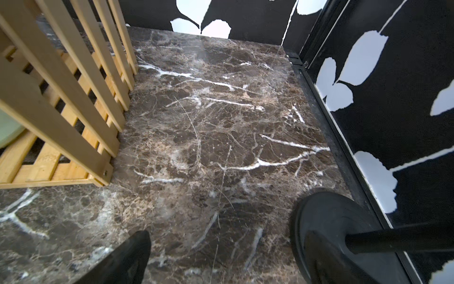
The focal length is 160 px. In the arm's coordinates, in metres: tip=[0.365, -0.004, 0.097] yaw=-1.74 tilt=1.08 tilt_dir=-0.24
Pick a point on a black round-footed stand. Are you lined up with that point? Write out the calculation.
Black round-footed stand: at (352, 244)
Where the gripper would land if lowered straight down: (215, 249)
Gap right in the picture: about 0.135 m
Gap up in the picture: about 0.005 m
Picture right, in the arm's axes = (cos(yaw), sin(yaw)) = (cos(-1.74), sin(-1.74)) = (-0.168, -0.986)
Picture up, in the arm's axes = (-sin(yaw), cos(yaw)) = (0.986, -0.168)
Move = gap right * picture right + gap up * picture up = 0.135 * (-0.168, -0.986) + 0.005 * (0.986, -0.168) = (-0.018, -0.134) m
Target = tip + move = (0.365, -0.004) + (-0.018, -0.134) = (0.347, -0.138) m
Distance to move = sqrt((-0.018)^2 + (-0.134)^2) = 0.135 m
Lined up (within 0.02 m)? 0.135 >= 0.02, so no
